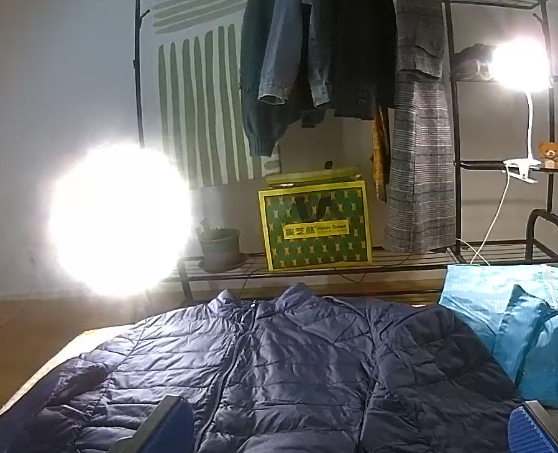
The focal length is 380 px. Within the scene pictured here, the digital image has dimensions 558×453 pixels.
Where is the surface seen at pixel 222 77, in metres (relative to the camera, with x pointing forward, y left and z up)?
(1.188, 0.197, 0.491)

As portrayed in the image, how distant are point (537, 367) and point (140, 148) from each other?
129.8 cm

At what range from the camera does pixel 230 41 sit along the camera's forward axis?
3.790ft

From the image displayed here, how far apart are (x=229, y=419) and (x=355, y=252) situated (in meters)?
0.82

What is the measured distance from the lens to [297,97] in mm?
1008

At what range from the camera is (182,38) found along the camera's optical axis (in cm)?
118.9

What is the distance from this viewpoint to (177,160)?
1.28m

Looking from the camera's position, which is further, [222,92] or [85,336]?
[222,92]

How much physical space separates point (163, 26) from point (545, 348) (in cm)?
141.6

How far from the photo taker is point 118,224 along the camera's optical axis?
34.40 inches

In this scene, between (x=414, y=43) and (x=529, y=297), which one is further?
(x=414, y=43)

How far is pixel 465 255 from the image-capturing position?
3.882 feet

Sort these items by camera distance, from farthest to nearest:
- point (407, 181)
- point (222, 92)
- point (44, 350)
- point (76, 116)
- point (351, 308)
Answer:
point (76, 116), point (44, 350), point (222, 92), point (407, 181), point (351, 308)

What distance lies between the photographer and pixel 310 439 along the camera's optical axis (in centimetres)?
36.2

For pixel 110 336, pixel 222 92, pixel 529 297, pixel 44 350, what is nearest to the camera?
pixel 529 297

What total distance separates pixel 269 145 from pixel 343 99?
0.23 m

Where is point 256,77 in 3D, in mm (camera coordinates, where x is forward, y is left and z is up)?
(961, 71, 395)

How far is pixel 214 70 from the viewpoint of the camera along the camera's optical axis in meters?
1.19

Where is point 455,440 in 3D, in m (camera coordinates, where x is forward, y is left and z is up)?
(0.327, -0.181, -0.224)

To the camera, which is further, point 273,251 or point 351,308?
point 273,251

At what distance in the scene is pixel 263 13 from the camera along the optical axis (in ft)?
3.08

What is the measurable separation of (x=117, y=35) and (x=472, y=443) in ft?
6.50

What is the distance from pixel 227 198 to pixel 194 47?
555 mm
